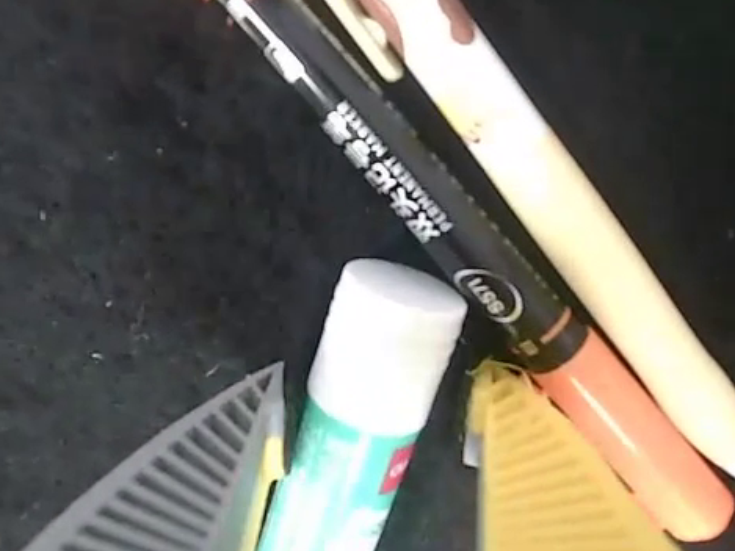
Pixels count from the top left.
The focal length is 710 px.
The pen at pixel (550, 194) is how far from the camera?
11.4 cm

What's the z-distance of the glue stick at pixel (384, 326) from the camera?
11.1 cm

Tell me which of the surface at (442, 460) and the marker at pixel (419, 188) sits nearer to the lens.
the marker at pixel (419, 188)

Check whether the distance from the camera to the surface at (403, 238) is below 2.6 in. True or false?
false

